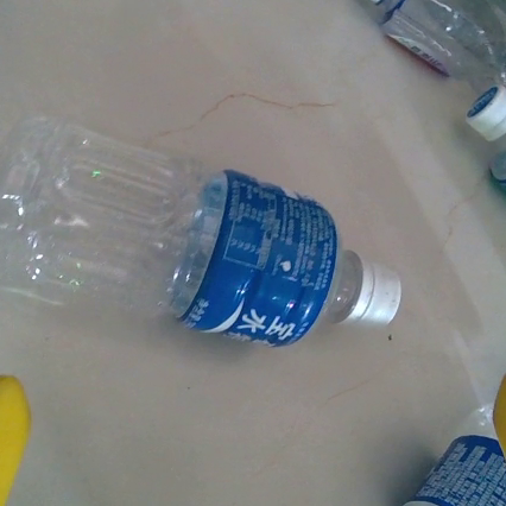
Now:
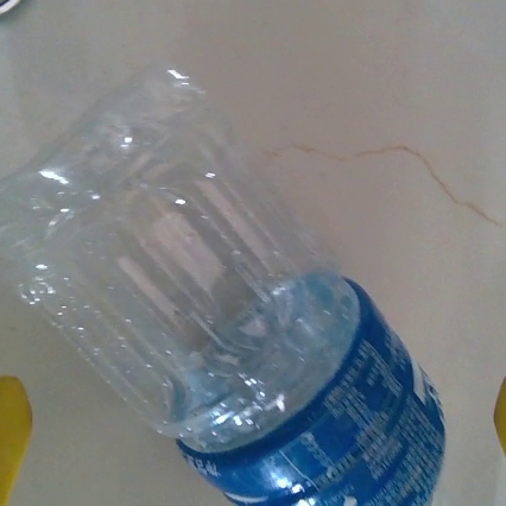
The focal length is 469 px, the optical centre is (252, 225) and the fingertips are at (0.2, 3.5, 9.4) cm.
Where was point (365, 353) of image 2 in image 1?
[237, 185]
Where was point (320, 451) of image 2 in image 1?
[246, 244]
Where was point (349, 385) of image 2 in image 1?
[237, 203]
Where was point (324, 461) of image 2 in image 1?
[253, 249]
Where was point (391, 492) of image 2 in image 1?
[306, 247]
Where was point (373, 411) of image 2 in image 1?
[262, 211]
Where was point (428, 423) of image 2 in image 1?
[306, 206]
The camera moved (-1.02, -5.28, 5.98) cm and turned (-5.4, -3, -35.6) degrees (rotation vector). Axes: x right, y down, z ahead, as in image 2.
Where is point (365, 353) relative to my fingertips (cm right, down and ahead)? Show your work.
In image 1: (237, 185)
Lens distortion: small
With the camera's turn undone = (237, 185) rotated by (5.4, 3, 35.6) degrees = (300, 149)
Shift in y = 149 - 353 = -204 px
Pixels from centre = 149 - 225 = -76 px
Depth = (focal length * move down - pixels from centre * move ahead) / shift = (469 * (-5.28) - (-76) * 5.98) / (-204) = (-2476.32 - (-454.48)) / (-204) = -2021.84 / (-204) = 9.9 cm
Right of the camera = (x - centre x) * depth / focal length = (365 - 252) * 9.9 / 469 = 2.4 cm
Down from the camera = (y - centre y) * depth / focal length = (353 - 225) * 9.9 / 469 = 2.7 cm
From the fingertips = (right, down, depth) - fingertips = (2.4, 2.7, 9.9) - (0.2, 3.5, 9.4) = (2.2, -0.8, 0.5) cm
If I closed now, would that point be between the fingertips? maybe
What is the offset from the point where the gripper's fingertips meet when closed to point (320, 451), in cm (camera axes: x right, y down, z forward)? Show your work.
In image 1: (246, 244)
Lens distortion: small
With the camera's turn undone = (246, 244) rotated by (5.4, 3, 35.6) degrees = (272, 203)
Shift in y = 203 - 451 = -248 px
Pixels from centre = 203 - 225 = -22 px
Depth = (focal length * move down - pixels from centre * move ahead) / shift = (469 * (-5.28) - (-22) * 5.98) / (-248) = (-2476.32 - (-131.56)) / (-248) = -2344.76 / (-248) = 9.5 cm
Right of the camera = (x - centre x) * depth / focal length = (320 - 252) * 9.5 / 469 = 1.4 cm
Down from the camera = (y - centre y) * depth / focal length = (451 - 225) * 9.5 / 469 = 4.6 cm
From the fingertips = (right, down, depth) - fingertips = (1.4, 4.6, 9.5) - (0.2, 3.5, 9.4) = (1.2, 1.1, 0.1) cm
If I closed now, would that point be between the fingertips? maybe
